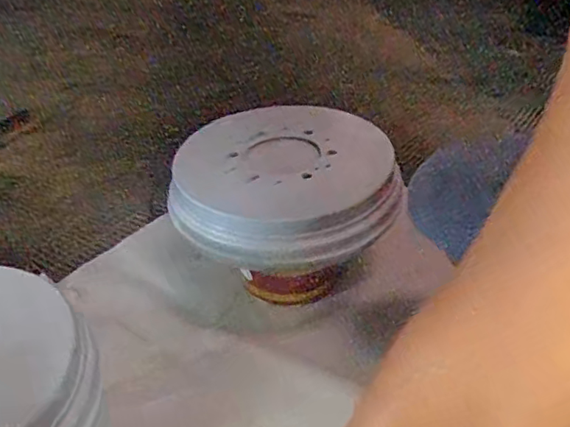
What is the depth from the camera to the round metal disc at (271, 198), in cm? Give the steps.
Edge pixels: (168, 189), (402, 188)
True size across the line of sight ≈ 32.8 cm
Size in the image = √((402 − 168)² + (189 − 188)²) = 234 px
Focal length ≈ 570 px
Depth = focal length × true size / size in the image = 570 × 32.8 / 234 = 79.9 cm
